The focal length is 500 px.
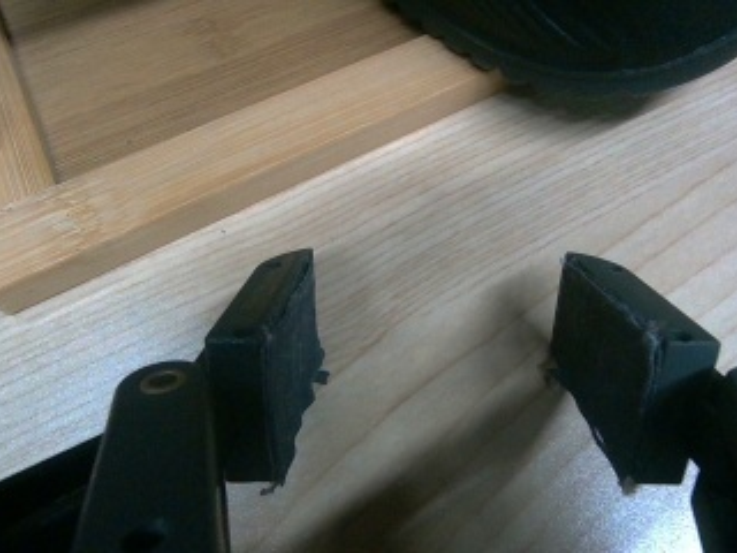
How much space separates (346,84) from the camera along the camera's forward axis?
0.414 ft

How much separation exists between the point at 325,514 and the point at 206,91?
4.22 inches

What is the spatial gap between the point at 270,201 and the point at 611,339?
0.084 meters

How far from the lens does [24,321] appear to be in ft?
0.372

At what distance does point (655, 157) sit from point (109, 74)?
0.147 metres

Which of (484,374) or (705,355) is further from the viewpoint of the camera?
(484,374)

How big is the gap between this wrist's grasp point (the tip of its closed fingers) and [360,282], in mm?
18

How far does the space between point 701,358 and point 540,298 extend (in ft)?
0.158

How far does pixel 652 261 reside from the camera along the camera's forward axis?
0.115 meters

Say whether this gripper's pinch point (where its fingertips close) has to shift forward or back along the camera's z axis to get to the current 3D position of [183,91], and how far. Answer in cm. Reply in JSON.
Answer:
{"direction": "forward", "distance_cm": 2.1}

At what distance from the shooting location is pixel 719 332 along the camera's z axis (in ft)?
0.350

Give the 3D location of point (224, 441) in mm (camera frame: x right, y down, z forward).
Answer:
(-20, 23, 70)

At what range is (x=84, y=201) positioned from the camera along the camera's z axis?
113 mm

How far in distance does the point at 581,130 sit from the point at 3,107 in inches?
5.82

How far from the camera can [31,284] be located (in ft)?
0.357

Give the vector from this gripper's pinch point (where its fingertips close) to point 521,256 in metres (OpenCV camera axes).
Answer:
(0.021, -0.012, 0.003)

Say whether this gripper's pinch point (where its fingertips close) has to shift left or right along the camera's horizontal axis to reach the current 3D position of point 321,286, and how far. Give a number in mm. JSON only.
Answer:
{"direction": "left", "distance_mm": 26}

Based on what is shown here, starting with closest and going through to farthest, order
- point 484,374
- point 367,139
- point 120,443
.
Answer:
point 120,443 → point 484,374 → point 367,139

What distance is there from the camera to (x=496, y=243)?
0.387 ft

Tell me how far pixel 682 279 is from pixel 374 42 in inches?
3.98

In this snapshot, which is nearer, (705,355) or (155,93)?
(705,355)

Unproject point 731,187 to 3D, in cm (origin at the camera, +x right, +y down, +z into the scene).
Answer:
(9.3, -2.3, 12.3)

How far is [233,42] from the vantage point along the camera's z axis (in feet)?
0.462

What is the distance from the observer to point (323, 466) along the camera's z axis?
0.098 metres

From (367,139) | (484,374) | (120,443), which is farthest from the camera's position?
(367,139)

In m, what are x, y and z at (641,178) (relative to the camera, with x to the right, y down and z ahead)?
(0.070, -0.025, 0.125)

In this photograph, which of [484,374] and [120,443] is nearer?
[120,443]
